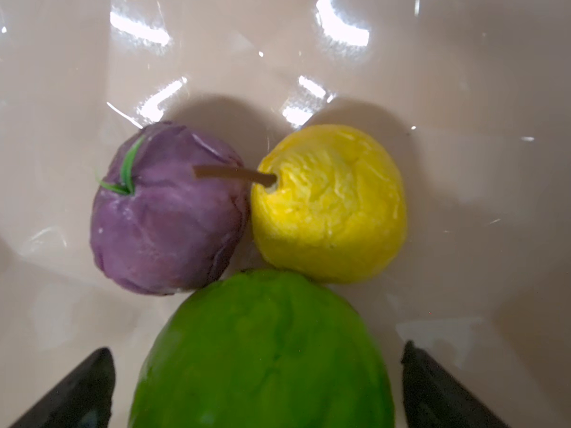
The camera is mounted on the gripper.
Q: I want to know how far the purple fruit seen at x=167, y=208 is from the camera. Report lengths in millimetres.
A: around 90 mm
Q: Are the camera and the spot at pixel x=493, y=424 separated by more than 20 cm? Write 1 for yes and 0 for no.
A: 0
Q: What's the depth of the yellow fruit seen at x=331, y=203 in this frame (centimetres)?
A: around 8.8 cm
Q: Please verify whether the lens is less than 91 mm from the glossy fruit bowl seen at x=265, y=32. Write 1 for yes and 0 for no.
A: 0
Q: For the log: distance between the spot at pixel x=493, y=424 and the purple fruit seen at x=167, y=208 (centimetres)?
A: around 8.8 cm
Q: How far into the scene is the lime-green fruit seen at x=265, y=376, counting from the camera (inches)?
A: around 2.9 in
